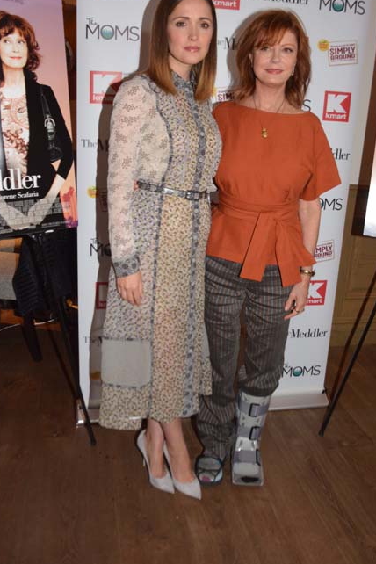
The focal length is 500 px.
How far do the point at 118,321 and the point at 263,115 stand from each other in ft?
2.59

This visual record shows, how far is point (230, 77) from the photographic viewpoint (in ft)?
6.48

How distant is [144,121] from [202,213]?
338 mm

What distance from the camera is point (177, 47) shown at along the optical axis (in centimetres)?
140

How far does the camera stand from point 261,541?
1.63 meters

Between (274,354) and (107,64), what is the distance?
123 centimetres

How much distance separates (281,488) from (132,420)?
0.65 meters

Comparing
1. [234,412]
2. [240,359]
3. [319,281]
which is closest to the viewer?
[234,412]

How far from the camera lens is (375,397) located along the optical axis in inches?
98.5

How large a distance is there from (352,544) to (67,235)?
5.80 ft

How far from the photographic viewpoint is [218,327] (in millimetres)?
1732

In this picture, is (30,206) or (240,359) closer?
(30,206)

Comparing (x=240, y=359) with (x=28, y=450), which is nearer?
(x=28, y=450)

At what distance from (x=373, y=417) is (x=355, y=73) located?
1.52 metres

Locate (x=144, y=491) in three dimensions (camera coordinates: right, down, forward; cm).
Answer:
(-16, 76, 183)

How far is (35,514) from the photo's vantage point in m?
1.71

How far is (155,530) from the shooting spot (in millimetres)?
1666

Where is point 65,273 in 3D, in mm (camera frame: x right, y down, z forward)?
(-584, -40, 2401)

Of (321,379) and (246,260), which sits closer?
(246,260)

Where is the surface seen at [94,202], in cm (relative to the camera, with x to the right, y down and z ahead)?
(-38, -32, 202)

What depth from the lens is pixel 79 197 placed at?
2003mm

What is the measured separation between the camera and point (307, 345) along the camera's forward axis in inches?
94.0

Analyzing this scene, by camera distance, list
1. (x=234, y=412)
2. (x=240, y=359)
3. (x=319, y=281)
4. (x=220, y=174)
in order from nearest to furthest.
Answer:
1. (x=220, y=174)
2. (x=234, y=412)
3. (x=319, y=281)
4. (x=240, y=359)
